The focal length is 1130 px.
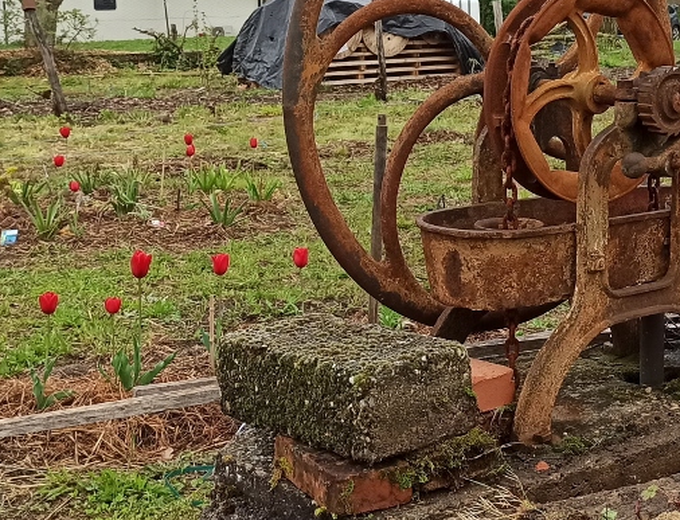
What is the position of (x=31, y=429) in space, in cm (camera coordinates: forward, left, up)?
(441, 116, -63)

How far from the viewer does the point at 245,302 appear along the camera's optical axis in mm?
6221

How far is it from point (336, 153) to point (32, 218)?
175 inches

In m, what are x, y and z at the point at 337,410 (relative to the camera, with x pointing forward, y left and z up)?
(2.45, 0.00, -0.32)

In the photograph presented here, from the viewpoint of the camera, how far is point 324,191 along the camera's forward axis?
296 centimetres

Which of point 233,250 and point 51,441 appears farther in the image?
point 233,250

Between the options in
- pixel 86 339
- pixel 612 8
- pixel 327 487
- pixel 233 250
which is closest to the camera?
pixel 327 487

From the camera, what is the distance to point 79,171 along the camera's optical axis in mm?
10033

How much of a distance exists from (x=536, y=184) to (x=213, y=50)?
23.0 m

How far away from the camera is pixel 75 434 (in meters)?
4.61

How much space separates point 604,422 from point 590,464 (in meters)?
0.24

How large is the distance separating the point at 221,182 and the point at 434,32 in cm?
1341

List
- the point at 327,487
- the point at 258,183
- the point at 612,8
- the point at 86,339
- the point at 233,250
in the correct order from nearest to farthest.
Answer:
the point at 327,487 < the point at 612,8 < the point at 86,339 < the point at 233,250 < the point at 258,183

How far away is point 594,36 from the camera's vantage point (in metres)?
3.19

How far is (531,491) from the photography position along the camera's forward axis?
8.38ft

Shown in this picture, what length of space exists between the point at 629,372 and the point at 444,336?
0.61 m

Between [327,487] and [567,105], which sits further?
[567,105]

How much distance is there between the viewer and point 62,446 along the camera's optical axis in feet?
14.9

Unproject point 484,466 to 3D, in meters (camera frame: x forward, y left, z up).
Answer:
(2.62, -0.33, -0.47)

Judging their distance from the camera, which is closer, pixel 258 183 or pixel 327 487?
pixel 327 487

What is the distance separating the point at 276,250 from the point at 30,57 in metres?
19.3

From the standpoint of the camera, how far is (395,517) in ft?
7.93

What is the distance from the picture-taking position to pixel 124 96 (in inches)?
765
